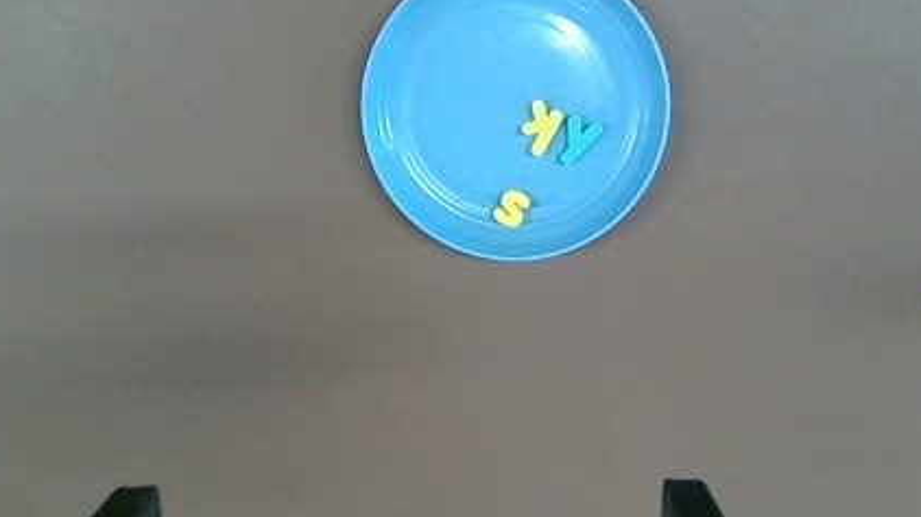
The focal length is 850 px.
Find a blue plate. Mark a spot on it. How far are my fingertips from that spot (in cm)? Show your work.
Where the fingertips would meet: at (416, 499), depth ≈ 16.4 cm
Blue plate: at (509, 29), depth ≈ 54.9 cm
Forward = object depth − fingertip depth = 54.9 − 16.4 = 38.5 cm
Right of the fingertips ≈ 3.6 cm
Down from the fingertips ≈ -16.0 cm
Total distance = √(forward² + right² + down²) = √(38.5² + 3.6² + (-16.0)²) = 41.8 cm
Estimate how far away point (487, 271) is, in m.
0.582
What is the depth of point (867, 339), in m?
0.585
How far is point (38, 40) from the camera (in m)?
0.564
